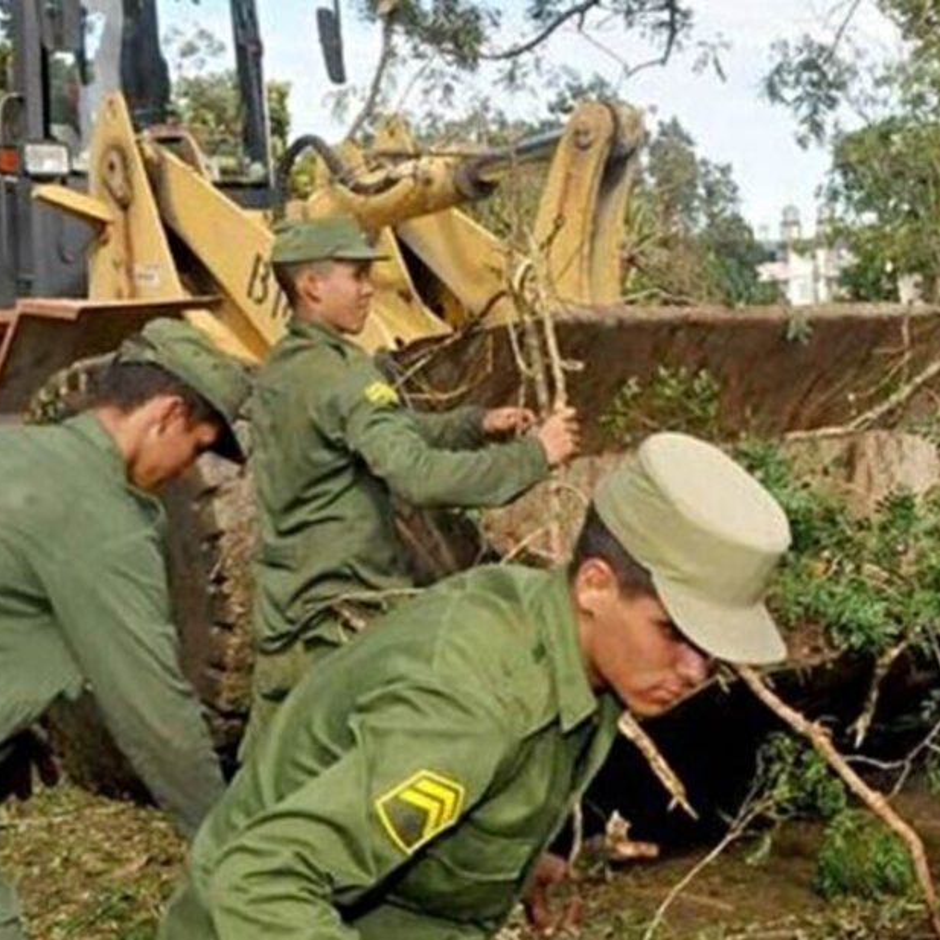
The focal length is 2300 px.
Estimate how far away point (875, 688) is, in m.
5.707
